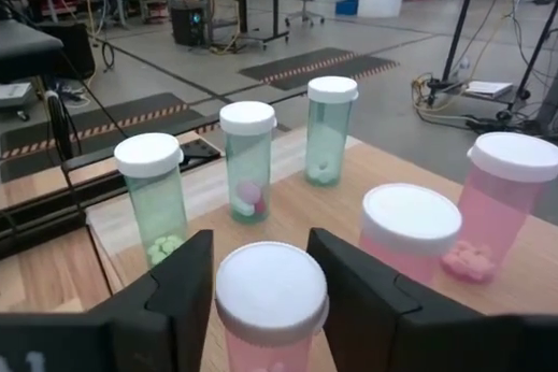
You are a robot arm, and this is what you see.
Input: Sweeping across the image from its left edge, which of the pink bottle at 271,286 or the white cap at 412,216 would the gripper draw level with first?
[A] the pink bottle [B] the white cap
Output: A
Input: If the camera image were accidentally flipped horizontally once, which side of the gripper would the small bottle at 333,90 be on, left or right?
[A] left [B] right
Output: A
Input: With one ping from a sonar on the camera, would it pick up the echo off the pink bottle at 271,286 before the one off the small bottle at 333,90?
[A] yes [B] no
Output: A
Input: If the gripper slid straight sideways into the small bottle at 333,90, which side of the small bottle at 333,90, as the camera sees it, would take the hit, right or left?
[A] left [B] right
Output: A
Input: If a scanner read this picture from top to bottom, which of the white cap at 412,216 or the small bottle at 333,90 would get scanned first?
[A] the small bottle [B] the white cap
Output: A
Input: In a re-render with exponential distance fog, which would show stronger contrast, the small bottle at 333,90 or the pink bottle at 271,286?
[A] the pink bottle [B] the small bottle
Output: A
